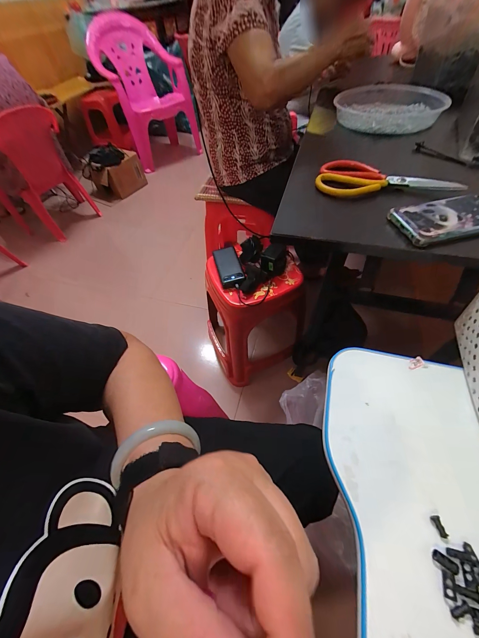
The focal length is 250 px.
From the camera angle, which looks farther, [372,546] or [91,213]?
[91,213]

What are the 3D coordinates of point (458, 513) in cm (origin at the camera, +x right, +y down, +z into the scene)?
(21.5, 19.2, 24.4)

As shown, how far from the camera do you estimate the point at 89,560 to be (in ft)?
0.600

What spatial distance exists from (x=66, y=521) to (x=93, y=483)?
1.07 inches

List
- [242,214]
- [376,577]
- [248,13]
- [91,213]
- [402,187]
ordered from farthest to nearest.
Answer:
[91,213]
[242,214]
[248,13]
[402,187]
[376,577]

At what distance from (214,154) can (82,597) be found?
3.366 feet

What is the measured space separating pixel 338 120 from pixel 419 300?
497mm

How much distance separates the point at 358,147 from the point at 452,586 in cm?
74.4

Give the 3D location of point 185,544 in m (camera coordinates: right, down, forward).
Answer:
(-0.023, 0.095, 0.104)

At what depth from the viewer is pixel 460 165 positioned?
1.513 ft

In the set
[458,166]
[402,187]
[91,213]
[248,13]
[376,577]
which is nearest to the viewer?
[376,577]

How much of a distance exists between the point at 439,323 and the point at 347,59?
2.694 ft

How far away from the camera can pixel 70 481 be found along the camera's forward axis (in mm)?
197

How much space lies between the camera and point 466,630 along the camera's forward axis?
0.200m

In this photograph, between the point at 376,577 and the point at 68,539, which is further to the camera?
the point at 376,577

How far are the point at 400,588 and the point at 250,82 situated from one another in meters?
1.038

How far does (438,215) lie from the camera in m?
0.345

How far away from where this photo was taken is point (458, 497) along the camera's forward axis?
252 millimetres

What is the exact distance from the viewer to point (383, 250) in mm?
337

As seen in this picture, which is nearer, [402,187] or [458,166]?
[402,187]

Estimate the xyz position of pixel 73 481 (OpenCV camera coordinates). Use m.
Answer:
(-0.133, 0.130, 0.198)

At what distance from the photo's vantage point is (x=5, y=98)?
1.547m

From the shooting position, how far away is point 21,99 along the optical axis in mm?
1582
